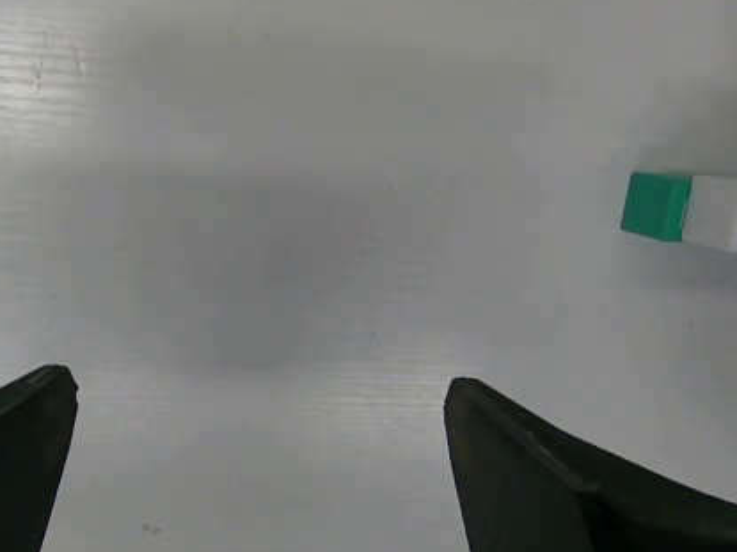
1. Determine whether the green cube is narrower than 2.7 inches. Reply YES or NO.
YES
